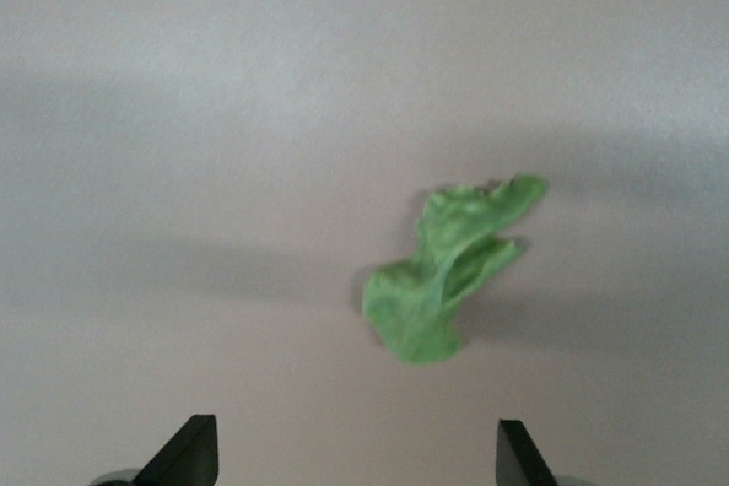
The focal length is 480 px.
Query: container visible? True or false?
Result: False.
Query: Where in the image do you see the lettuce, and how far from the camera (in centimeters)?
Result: column 449, row 269, 26 cm
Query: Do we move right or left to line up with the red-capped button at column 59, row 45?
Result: I can't answer that: there isn't a red-capped button in the photo.
